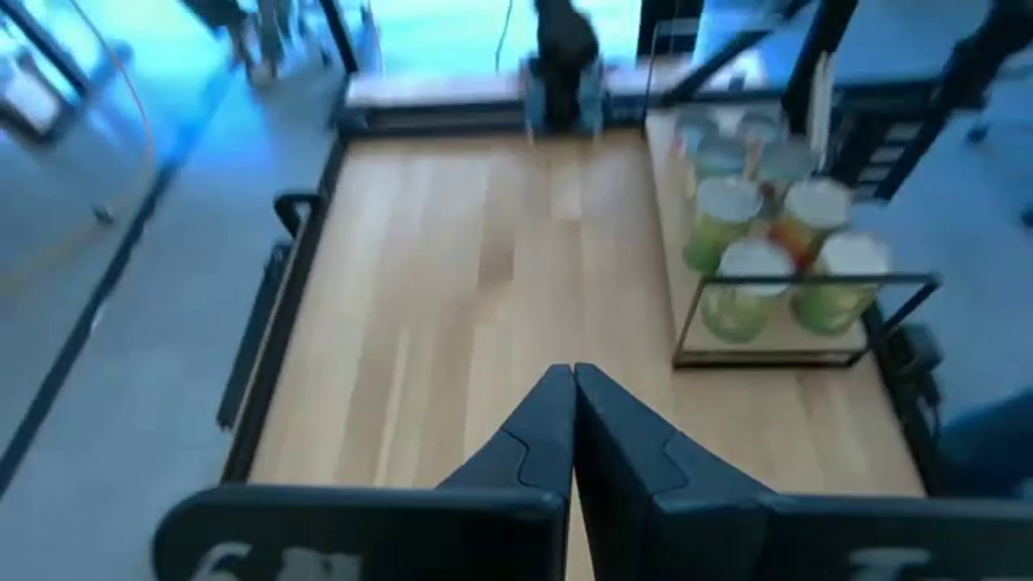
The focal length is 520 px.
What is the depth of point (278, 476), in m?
0.575
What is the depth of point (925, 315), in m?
1.511
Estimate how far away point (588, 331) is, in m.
0.646
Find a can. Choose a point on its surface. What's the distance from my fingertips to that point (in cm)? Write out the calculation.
Where the fingertips would meet: pixel (569, 387), depth ≈ 11.0 cm
Can: pixel (730, 196), depth ≈ 56.6 cm
Ahead = object depth - fingertip depth = 56.6 - 11.0 = 45.6 cm
Right of the fingertips ≈ 21.7 cm
Down from the fingertips ≈ -12.7 cm
Distance = sqrt(ahead^2 + right^2 + down^2) = sqrt(45.6^2 + 21.7^2 + (-12.7)^2) = 52.1 cm
